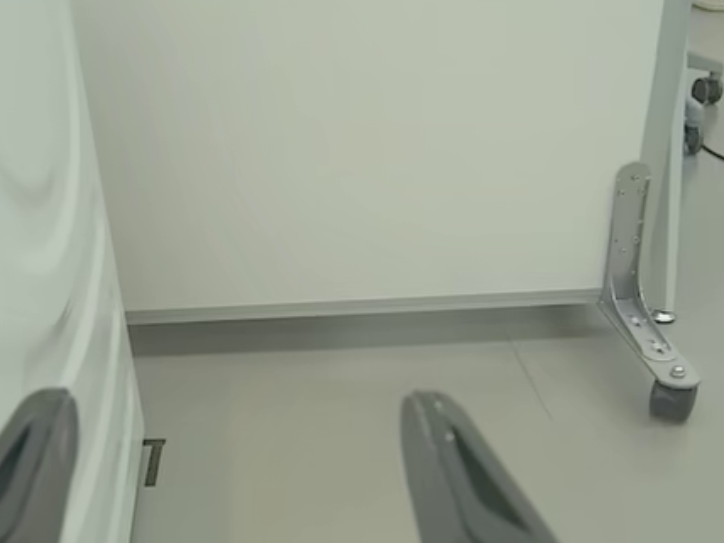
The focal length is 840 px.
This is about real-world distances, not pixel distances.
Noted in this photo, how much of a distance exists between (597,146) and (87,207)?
545 millimetres

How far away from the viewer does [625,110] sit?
3.015ft

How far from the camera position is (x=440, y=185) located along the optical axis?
93.2 centimetres

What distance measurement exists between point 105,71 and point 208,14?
11.8cm

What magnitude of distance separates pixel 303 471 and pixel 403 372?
21.2cm

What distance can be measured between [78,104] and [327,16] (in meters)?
0.29

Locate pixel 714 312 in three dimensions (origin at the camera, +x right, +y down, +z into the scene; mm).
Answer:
(426, 54, 1121)

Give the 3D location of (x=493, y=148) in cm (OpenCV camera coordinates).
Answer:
(13.0, -12.6, 92.0)

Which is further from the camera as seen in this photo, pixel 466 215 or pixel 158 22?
pixel 466 215

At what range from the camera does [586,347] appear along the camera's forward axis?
1.04 m

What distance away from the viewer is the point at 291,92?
2.829 ft

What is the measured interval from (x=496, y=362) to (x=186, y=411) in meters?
0.36

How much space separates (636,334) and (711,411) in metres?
0.11

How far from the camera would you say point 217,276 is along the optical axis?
0.95m

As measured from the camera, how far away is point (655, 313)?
1074mm

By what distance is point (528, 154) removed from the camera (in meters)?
0.93

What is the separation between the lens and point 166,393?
0.94 m

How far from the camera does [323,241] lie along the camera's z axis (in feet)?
3.11

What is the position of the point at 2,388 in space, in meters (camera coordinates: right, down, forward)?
(-0.179, 0.058, 0.390)
